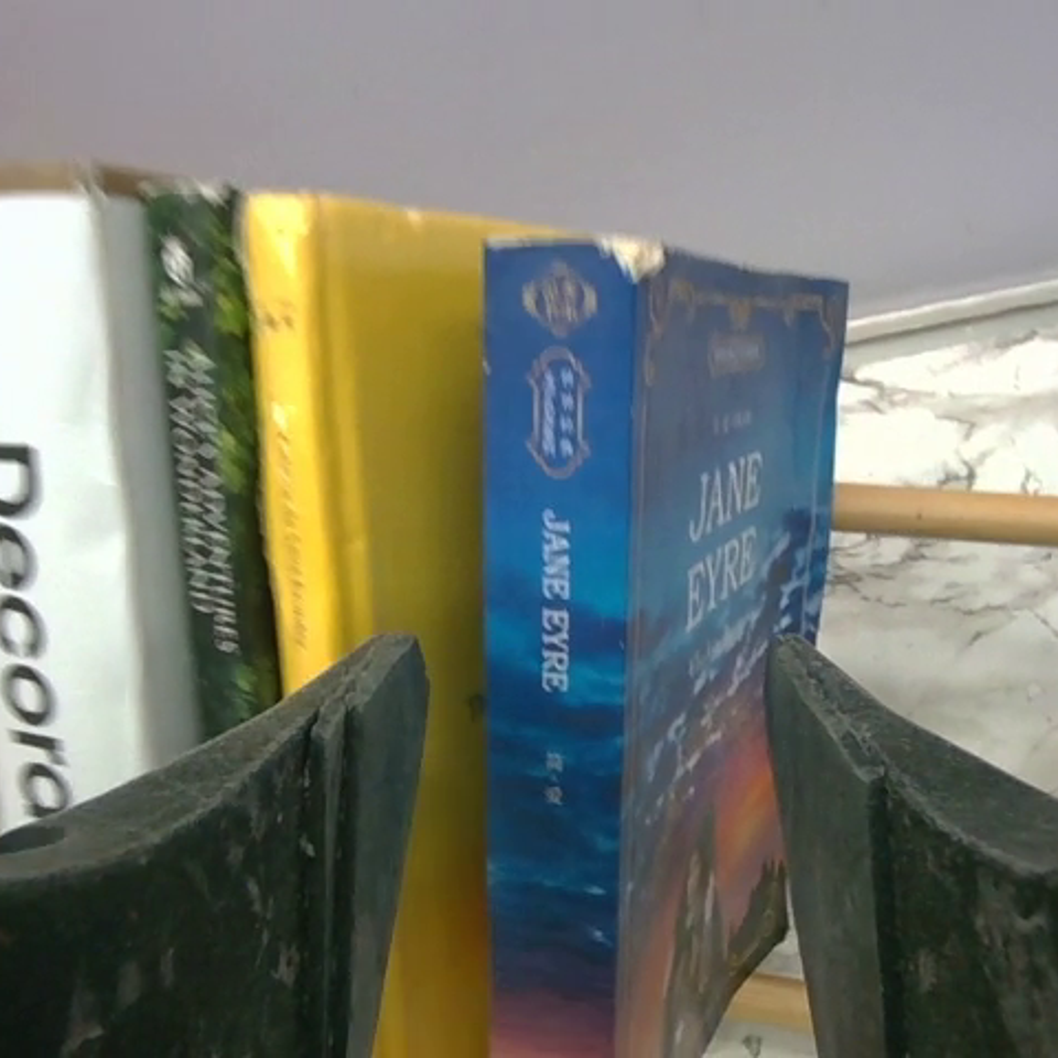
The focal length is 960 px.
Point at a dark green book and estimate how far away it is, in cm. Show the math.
Pixel: (201, 292)
Endpoints: (173, 461), (256, 454)
Size in the image = √((256 - 173)² + (461 - 454)²) = 83 px
Physical size ≈ 1.4 cm
Depth = focal length × physical size / size in the image = 960 × 1.4 / 83 = 16.2 cm
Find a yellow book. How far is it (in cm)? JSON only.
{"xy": [362, 265], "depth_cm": 15.9}
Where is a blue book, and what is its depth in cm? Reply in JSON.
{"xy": [662, 351], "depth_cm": 15.0}
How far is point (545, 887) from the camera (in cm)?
16.5
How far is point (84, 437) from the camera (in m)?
0.151
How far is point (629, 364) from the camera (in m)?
0.141
